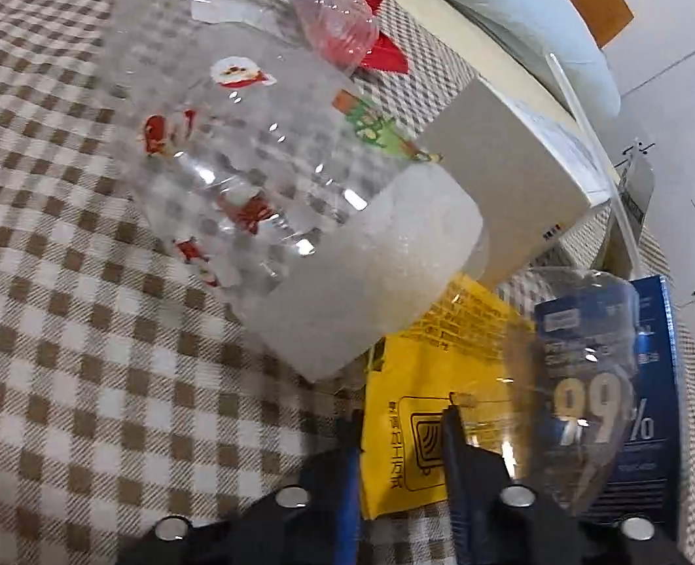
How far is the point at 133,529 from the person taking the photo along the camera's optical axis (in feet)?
0.225

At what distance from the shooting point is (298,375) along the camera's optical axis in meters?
0.114

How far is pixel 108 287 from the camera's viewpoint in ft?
0.305

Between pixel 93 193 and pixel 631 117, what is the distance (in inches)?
95.99

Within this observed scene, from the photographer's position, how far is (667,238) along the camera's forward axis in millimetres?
1394

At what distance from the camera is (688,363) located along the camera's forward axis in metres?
0.695

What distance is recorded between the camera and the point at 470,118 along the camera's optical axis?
141 millimetres

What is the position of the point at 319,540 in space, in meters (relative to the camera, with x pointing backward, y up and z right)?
(-0.061, -0.045, -0.006)

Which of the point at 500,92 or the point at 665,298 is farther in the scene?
the point at 500,92

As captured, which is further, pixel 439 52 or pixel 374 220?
pixel 439 52

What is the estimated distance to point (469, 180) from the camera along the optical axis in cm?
14.9

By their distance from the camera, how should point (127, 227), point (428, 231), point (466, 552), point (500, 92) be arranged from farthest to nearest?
point (500, 92)
point (127, 227)
point (428, 231)
point (466, 552)

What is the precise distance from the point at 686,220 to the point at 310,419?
1.972 metres

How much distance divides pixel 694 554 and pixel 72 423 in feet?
2.204

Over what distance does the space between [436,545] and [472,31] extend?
0.991 metres

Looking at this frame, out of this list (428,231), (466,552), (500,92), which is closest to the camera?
(466,552)

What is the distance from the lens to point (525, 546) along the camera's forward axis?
5.3 cm

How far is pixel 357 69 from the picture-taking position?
22.8 centimetres

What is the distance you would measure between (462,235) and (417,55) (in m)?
0.326

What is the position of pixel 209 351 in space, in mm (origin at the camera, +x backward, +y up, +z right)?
(-102, -17, -37)

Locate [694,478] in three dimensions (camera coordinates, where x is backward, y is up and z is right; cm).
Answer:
(-40.6, -30.4, 54.6)

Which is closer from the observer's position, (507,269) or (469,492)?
(469,492)

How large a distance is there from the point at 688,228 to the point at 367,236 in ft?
6.404
